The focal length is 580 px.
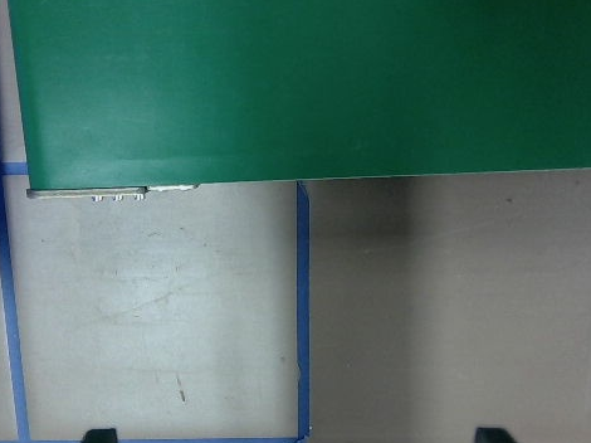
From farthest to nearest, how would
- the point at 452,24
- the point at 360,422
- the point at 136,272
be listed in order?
the point at 360,422 > the point at 136,272 > the point at 452,24

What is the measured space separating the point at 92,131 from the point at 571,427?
0.455 meters

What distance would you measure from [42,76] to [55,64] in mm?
12

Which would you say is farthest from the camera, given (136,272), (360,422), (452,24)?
(360,422)

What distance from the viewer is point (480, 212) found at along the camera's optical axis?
469 millimetres

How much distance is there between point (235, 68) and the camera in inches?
14.68

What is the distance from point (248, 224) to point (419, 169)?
14.3cm

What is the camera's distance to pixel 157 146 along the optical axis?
378 millimetres

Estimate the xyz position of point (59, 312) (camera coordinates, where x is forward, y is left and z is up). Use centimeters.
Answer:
(46.5, 19.3, -7.5)

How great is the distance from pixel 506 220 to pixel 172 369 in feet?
0.967

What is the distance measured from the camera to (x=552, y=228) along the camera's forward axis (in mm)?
475

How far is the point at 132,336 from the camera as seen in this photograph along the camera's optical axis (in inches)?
18.59

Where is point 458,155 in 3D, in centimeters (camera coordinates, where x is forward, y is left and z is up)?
(38.8, -10.5, 4.3)

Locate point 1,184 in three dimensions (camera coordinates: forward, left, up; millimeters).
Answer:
(443, 230, 29)

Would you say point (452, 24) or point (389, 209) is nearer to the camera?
point (452, 24)

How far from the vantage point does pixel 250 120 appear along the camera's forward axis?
378mm

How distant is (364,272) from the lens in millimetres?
473

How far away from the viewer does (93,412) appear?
48.2cm

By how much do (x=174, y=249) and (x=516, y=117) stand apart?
0.265 m

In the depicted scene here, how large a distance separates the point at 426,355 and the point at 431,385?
0.090 feet

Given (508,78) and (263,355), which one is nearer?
(508,78)

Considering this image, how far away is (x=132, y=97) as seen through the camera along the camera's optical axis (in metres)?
0.372

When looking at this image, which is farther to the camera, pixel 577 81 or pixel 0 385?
pixel 0 385
